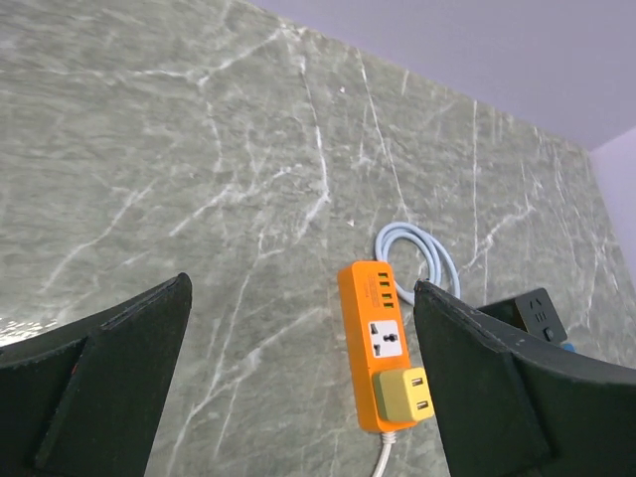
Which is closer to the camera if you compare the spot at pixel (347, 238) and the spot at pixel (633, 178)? the spot at pixel (347, 238)
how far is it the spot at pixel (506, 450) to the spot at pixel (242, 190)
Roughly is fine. 349 mm
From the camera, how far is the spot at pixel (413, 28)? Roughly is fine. 545 mm
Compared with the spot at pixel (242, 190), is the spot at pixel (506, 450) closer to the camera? yes
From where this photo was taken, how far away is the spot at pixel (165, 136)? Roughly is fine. 377 mm
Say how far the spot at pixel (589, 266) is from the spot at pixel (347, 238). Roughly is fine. 482 mm
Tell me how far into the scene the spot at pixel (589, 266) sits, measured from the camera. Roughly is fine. 651 mm
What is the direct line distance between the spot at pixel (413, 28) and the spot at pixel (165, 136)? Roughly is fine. 385 mm
